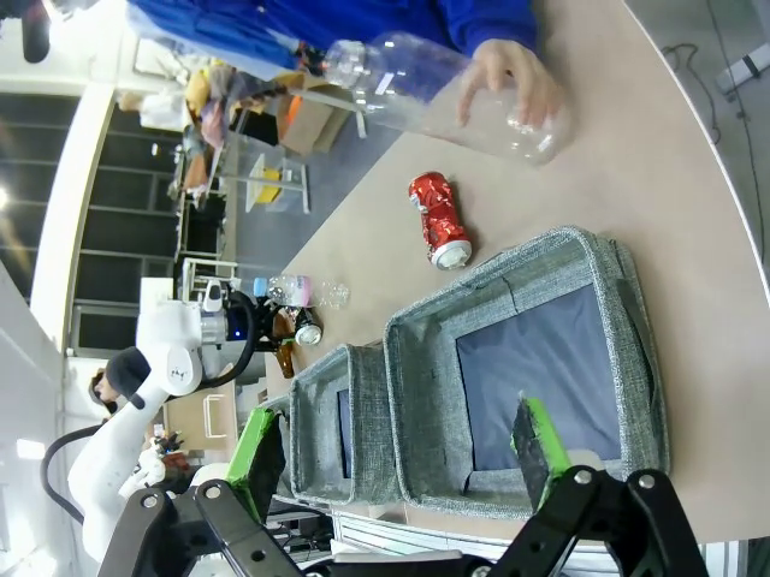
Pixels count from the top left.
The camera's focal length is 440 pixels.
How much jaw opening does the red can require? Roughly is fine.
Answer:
5 cm
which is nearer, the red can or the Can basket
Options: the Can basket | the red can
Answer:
the Can basket
